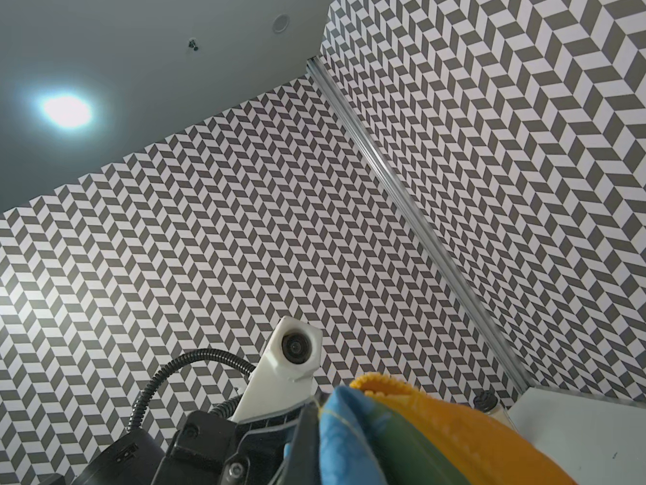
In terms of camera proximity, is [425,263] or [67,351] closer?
[67,351]

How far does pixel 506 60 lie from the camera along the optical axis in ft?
1.536

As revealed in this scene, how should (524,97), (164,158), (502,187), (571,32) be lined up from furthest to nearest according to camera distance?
1. (164,158)
2. (502,187)
3. (524,97)
4. (571,32)

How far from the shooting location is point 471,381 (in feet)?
2.631

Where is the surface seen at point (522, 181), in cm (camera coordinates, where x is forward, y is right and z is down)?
(54.9, 33.4, -9.7)

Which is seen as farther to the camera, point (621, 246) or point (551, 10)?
point (621, 246)

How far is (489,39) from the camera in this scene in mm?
470

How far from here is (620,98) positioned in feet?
1.269

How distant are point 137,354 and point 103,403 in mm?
97

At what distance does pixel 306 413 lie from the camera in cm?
8.2

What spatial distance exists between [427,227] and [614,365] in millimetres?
421

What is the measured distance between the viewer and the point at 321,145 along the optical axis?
840 mm

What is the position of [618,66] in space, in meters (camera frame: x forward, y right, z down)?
(0.374, 0.336, -0.190)

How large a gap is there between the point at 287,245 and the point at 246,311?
0.170 m

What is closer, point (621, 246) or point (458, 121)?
point (621, 246)

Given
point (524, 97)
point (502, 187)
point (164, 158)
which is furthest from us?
point (164, 158)

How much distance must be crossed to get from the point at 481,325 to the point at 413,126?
19.05 inches

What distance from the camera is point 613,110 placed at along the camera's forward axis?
39.9 cm

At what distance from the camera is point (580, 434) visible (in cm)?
59.1

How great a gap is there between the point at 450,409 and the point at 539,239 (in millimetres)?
601

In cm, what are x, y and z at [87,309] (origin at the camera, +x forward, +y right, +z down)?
(63.1, -46.9, 12.7)

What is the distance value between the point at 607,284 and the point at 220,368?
2.299 feet

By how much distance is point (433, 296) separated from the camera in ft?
2.703
